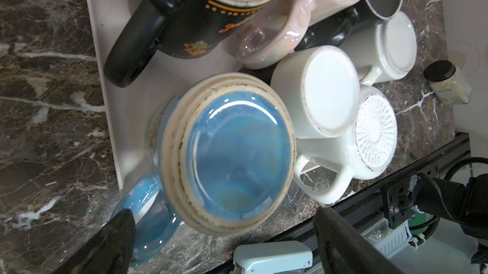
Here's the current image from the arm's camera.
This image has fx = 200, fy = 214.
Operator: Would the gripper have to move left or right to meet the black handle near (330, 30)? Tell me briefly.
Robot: Right, judging by the image.
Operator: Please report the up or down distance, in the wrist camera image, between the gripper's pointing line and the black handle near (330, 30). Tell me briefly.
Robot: 65 millimetres up relative to the gripper axis.
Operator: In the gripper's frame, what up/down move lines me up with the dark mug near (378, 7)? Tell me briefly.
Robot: Go 85 millimetres up.
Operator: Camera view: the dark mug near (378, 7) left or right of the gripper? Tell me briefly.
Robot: right
